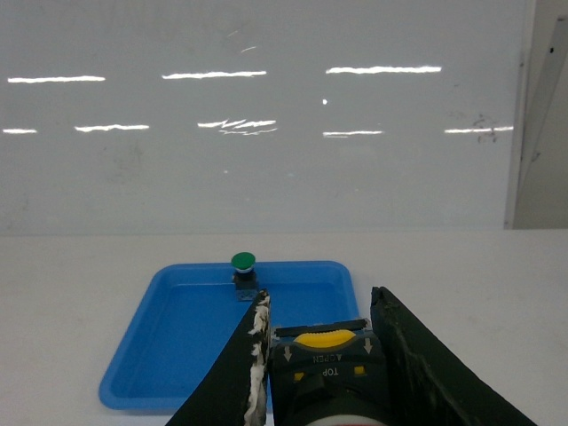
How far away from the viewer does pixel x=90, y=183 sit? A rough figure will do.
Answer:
77cm.
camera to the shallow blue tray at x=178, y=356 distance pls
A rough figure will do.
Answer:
49cm.
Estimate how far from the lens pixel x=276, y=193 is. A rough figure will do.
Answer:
77cm.
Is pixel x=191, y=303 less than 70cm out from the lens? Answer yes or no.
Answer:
Yes.
